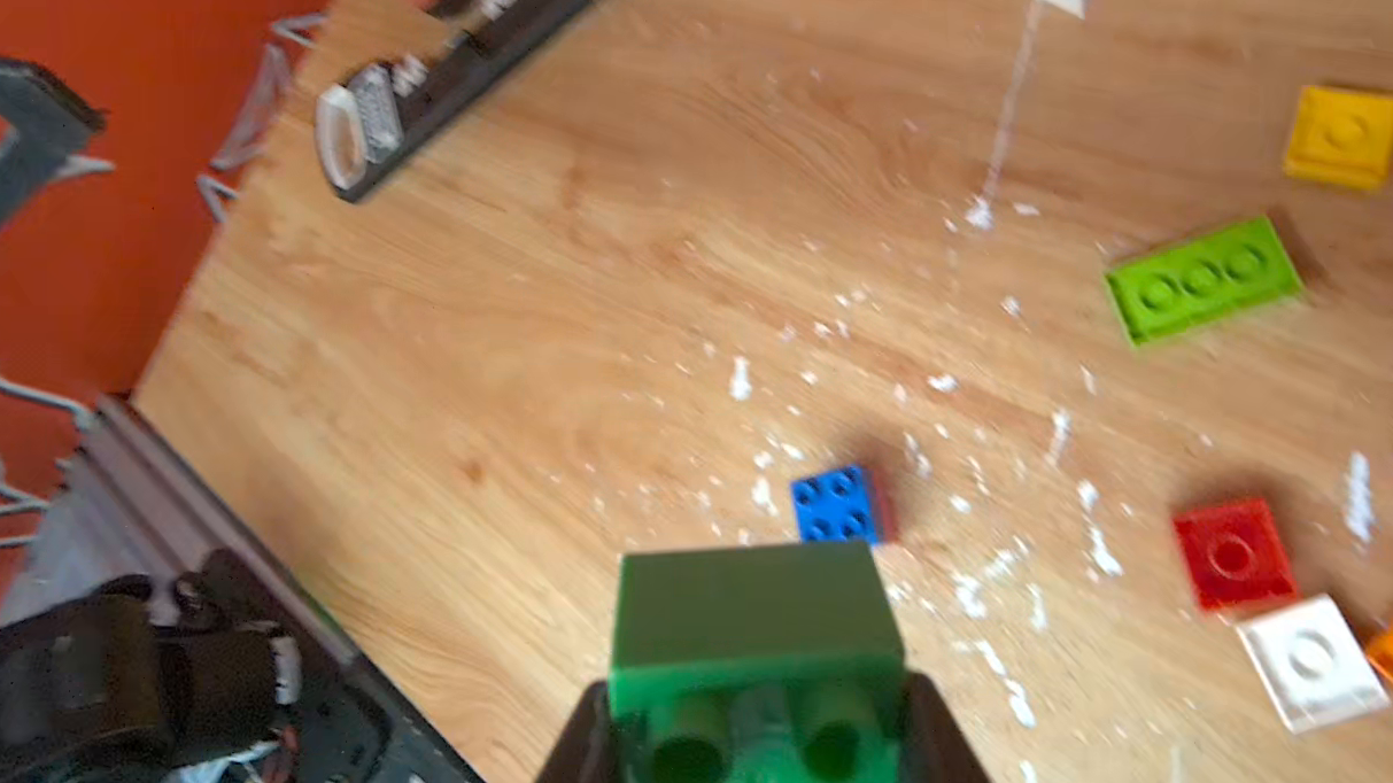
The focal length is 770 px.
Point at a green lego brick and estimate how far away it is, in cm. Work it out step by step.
Position in the image: (755, 690)
Endpoints: (619, 741), (899, 722)
Apparent span = sqrt((899 - 619)^2 + (741 - 722)^2) = 281 px
True span: about 3.1 cm
Distance from the camera = focal length * true span / apparent span = 770 * 3.1 / 281 = 8.5 cm
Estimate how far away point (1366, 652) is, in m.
0.261
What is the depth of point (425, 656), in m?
0.430
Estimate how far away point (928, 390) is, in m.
0.354
